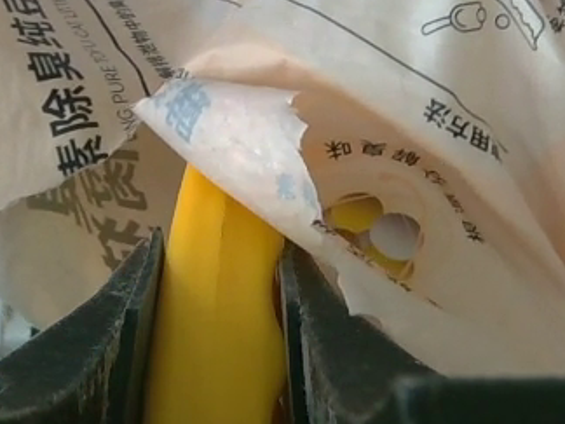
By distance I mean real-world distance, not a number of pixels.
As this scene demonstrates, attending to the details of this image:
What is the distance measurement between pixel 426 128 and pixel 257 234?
1.36 inches

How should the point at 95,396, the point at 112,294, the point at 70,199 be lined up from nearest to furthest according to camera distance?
the point at 95,396, the point at 112,294, the point at 70,199

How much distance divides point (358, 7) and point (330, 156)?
0.088 feet

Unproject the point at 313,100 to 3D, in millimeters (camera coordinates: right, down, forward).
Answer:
(5, -20, 119)

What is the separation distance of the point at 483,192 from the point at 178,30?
9.0cm

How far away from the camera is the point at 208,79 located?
0.420 ft

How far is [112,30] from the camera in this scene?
0.535 ft

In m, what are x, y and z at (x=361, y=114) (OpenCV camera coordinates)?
(0.013, -0.017, 0.115)

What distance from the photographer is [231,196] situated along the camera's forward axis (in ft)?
0.40

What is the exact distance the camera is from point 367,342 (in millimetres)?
93

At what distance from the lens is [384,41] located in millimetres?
117

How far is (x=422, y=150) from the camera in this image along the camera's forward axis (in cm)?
11.3

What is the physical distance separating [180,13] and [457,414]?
152 millimetres

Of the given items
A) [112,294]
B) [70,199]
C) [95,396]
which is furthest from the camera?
[70,199]

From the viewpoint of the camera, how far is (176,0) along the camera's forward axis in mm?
173

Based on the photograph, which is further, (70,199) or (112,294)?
(70,199)

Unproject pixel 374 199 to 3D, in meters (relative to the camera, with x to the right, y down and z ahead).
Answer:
(0.016, -0.002, 0.124)

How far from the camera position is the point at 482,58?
0.376ft

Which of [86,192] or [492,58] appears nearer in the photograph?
[492,58]

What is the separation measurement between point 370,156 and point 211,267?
3.3 centimetres

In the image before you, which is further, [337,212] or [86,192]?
[86,192]

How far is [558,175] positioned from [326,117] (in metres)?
0.04

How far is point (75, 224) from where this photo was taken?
0.16 meters
